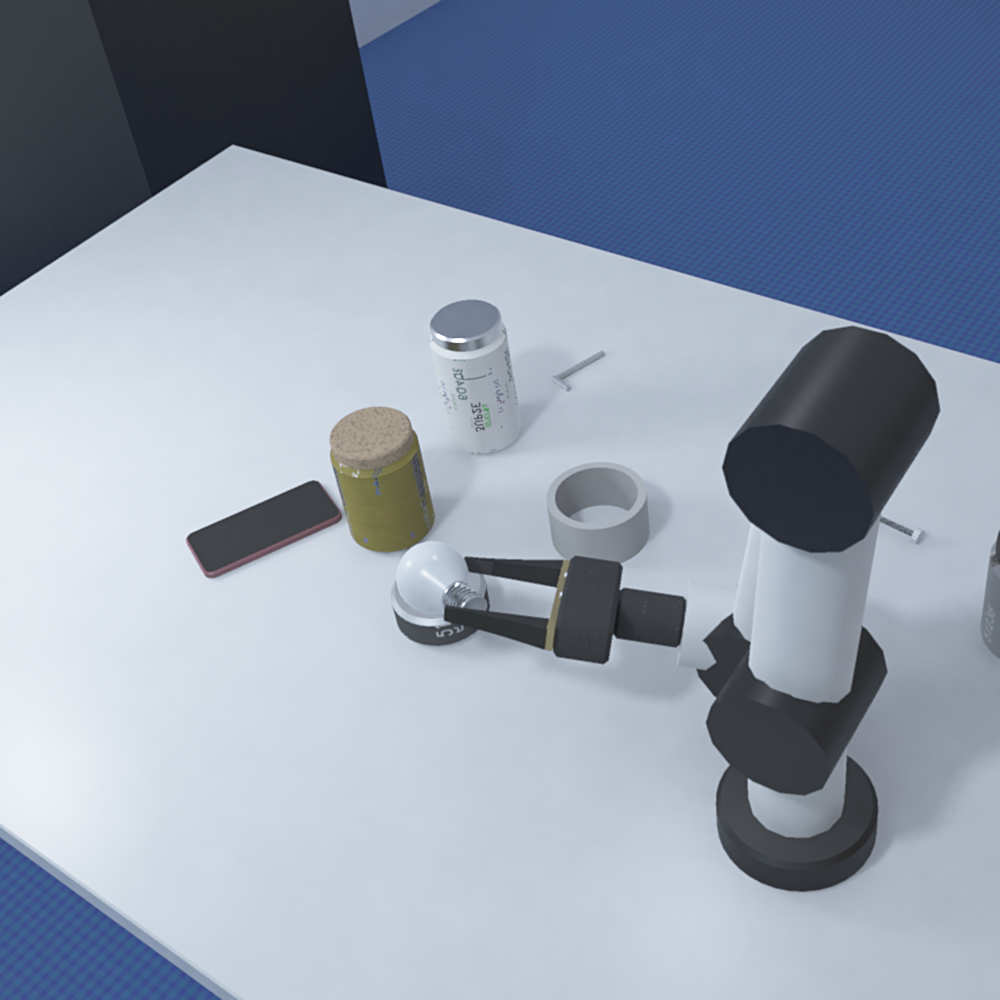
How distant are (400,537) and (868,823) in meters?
0.512

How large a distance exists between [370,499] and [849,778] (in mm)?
494

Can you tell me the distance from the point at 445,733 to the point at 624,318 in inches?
23.31

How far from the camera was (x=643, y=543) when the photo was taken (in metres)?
1.319

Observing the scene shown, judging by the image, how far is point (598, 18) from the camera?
161.11 inches

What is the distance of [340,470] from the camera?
4.275 ft

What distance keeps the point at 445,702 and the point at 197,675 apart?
0.230 meters

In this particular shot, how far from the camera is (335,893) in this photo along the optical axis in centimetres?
108.9

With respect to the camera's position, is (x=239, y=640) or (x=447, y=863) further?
(x=239, y=640)

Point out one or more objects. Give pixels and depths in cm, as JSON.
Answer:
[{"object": "hex key", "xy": [574, 369], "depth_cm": 152.8}, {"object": "bolt", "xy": [914, 535], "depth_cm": 127.2}]

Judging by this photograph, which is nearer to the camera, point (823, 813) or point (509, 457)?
point (823, 813)

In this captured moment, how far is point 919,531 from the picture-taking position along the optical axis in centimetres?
127.2

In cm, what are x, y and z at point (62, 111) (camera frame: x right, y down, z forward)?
(-65.0, -57.7, 214.4)

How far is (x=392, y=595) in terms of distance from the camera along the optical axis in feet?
4.171

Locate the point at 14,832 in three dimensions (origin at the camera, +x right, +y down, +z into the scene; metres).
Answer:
(-0.395, 0.270, 1.172)

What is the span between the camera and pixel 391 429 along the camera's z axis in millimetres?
1307

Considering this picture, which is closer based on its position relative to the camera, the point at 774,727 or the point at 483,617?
the point at 774,727

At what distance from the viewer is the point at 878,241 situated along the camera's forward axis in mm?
3080
